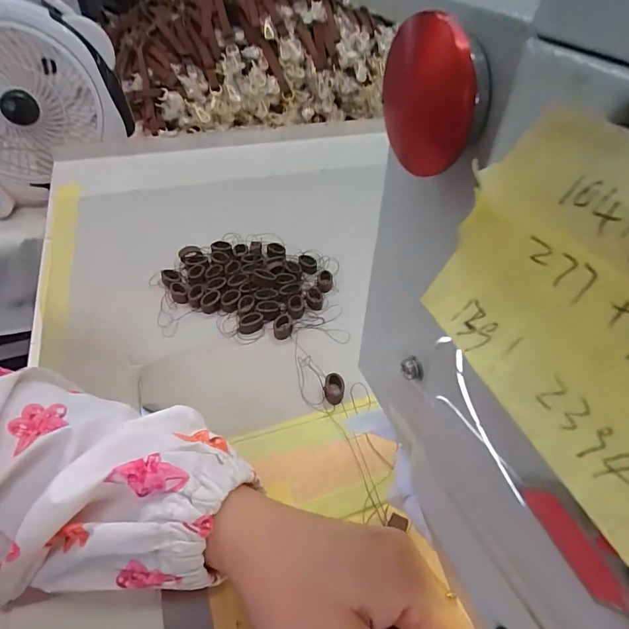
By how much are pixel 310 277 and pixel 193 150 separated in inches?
13.09

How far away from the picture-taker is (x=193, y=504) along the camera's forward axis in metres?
0.18

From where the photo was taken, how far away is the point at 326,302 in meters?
0.39

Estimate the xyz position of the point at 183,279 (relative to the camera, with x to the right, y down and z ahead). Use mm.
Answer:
(-118, -31, 393)

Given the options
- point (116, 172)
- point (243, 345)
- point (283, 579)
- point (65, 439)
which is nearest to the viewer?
point (283, 579)

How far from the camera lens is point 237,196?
1.905ft

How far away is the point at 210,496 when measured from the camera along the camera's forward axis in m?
0.19

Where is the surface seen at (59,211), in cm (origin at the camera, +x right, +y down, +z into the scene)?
(-27.8, -11.3, 48.1)

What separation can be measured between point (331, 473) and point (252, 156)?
1.633 feet

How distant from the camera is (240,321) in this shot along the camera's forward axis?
361 mm

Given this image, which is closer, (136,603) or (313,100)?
(136,603)

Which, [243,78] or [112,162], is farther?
[243,78]

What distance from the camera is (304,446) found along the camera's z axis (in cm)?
28.6

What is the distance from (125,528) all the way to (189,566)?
3.2cm

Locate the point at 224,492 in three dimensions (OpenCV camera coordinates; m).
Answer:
(-0.039, 0.078, 0.194)

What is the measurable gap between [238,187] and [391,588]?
497mm

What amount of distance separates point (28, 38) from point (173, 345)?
47.8 centimetres

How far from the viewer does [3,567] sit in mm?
188

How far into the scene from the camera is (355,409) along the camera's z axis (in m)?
0.31

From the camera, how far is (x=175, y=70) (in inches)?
32.80

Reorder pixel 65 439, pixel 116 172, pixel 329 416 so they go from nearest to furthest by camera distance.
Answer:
pixel 65 439, pixel 329 416, pixel 116 172
